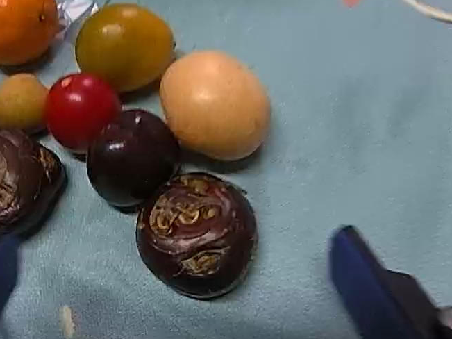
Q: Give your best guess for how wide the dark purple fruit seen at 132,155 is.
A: 34 millimetres.
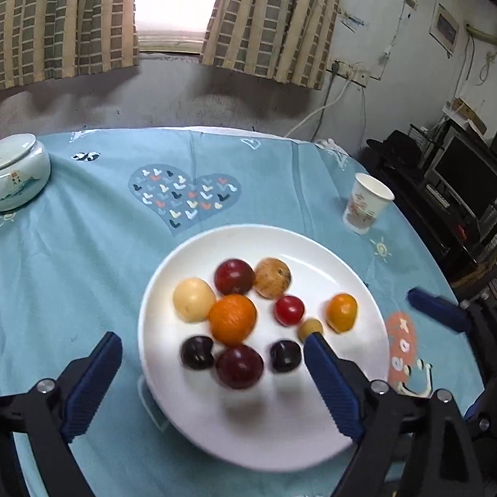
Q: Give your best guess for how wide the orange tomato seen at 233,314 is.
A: 39 millimetres.
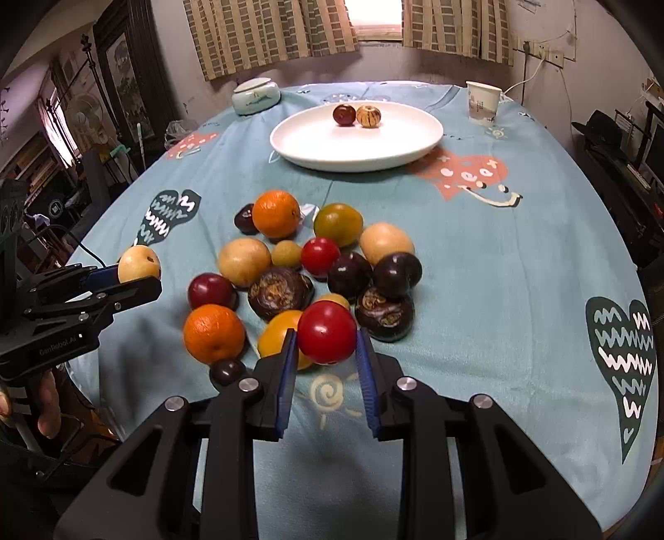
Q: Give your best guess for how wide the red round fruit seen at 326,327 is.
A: 28 millimetres.
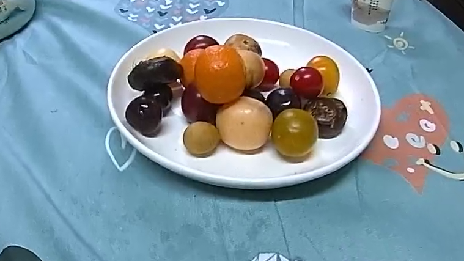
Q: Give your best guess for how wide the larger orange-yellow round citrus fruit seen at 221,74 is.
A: 40 millimetres.
